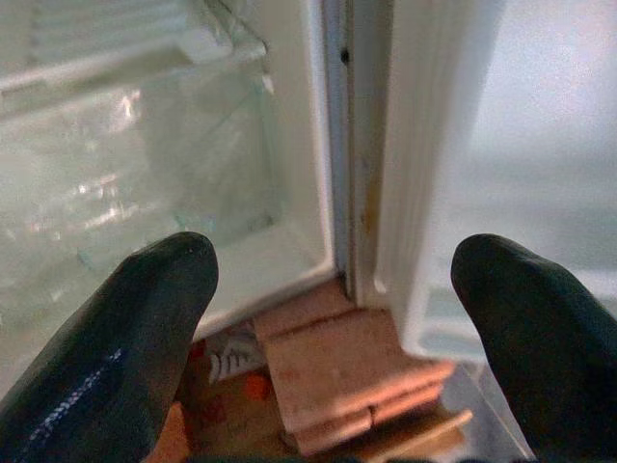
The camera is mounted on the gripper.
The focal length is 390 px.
Which of these two is further from the camera: the bricks at <337, 367>, the spot at <522, 352>?
Answer: The bricks at <337, 367>
Estimate the distance from the camera to the spot at <369, 431>.
Answer: 483 millimeters
How far back from the lens is the spot at <226, 130>?
Answer: 370 millimeters
I'm checking: the spot at <94, 247> further than 900 millimeters from the camera? Yes or no?
Answer: No
